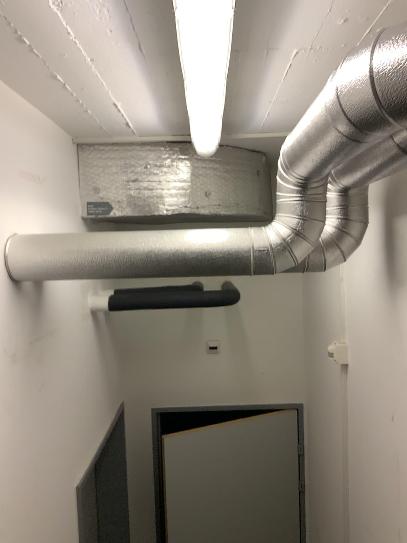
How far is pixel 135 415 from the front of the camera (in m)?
2.98

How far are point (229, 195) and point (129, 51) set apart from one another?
46.3 inches

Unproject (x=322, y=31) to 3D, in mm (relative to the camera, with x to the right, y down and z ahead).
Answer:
(280, -547, 1068)

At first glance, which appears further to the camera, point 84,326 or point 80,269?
point 84,326

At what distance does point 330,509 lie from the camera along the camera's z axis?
8.07 ft

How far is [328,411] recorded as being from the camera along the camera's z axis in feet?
7.82

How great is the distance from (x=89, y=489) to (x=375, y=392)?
189 cm

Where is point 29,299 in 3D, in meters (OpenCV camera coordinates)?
(-0.55, 0.11, 1.45)

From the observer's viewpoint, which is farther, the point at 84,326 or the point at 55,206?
the point at 84,326

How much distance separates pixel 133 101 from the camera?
5.02 feet

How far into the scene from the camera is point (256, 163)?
2.37 metres

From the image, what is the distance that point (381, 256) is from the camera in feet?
5.42

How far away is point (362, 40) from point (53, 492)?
1710 millimetres

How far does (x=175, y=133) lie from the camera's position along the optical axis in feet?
6.46

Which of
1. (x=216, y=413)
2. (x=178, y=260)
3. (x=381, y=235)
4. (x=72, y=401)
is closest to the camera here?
(x=178, y=260)

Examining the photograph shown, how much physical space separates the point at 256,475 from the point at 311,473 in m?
0.34

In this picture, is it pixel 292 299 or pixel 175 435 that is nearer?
pixel 175 435

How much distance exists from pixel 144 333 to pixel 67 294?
1.15 meters

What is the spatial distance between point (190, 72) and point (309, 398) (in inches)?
93.1

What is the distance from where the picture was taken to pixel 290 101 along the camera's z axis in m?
1.55

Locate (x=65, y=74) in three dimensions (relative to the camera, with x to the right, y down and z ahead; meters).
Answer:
(-0.39, -0.54, 1.28)

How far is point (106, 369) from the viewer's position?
258 centimetres

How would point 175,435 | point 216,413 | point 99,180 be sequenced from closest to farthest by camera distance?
point 99,180 < point 175,435 < point 216,413
